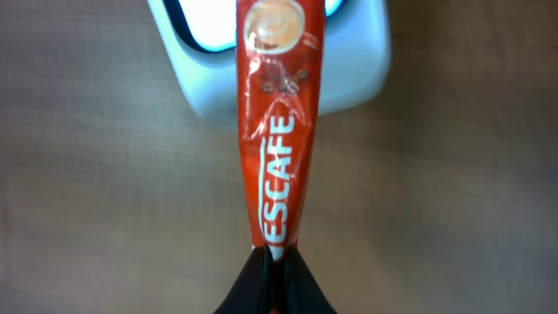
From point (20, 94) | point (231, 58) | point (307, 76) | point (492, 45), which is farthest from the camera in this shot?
point (20, 94)

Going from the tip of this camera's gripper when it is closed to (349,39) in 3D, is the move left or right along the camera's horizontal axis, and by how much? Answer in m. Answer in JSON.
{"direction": "right", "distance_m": 0.029}

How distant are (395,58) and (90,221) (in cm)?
23.5

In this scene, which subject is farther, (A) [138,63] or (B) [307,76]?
(A) [138,63]

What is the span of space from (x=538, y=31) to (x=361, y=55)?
110 millimetres

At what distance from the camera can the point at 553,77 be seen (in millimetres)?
148

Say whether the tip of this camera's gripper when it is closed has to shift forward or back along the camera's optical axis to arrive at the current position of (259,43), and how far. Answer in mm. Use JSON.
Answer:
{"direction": "back", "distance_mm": 26}

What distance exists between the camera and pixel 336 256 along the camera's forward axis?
0.575 feet

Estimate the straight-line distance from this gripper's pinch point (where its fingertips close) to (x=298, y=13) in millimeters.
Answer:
74

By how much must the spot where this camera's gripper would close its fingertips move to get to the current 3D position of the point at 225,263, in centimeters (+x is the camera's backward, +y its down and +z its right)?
(-9.4, 3.7, -3.4)

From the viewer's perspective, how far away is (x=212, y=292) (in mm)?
192

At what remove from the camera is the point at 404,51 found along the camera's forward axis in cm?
16.0

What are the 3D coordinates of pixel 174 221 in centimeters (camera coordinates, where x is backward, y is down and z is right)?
(-19.4, 4.5, -7.0)

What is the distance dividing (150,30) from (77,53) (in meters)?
0.060

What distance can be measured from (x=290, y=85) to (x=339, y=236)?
0.129 m

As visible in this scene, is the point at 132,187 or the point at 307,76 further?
the point at 132,187

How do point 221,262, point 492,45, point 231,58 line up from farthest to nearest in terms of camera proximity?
point 221,262 > point 492,45 > point 231,58

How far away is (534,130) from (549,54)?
0.131ft

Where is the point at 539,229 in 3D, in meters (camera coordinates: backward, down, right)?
(-0.154, 0.040, 0.145)

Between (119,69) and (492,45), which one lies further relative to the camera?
(119,69)

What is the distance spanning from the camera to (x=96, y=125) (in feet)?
0.656

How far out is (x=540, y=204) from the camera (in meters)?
0.153

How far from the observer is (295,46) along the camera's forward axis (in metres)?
0.068

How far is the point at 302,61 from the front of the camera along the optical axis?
0.225ft

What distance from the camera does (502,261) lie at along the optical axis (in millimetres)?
158

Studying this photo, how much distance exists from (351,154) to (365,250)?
0.059m

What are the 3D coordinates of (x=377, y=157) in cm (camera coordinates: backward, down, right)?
(-16.7, 0.1, 6.0)
